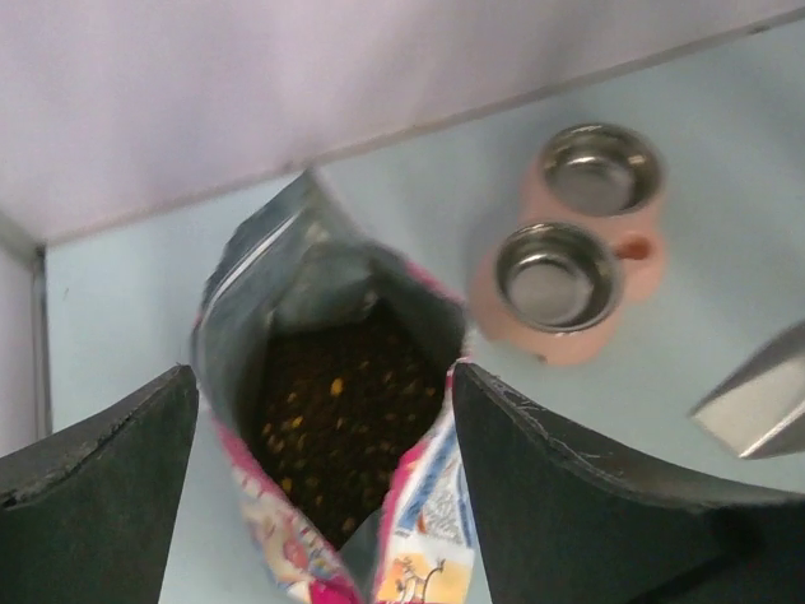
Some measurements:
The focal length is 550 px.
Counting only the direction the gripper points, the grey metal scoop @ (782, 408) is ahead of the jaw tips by 74 mm.
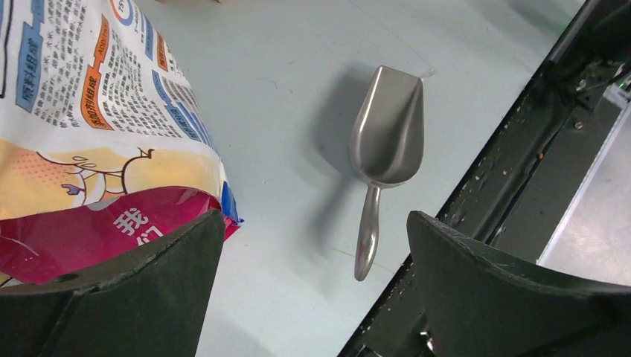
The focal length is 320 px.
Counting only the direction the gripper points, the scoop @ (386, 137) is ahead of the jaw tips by 189 mm.
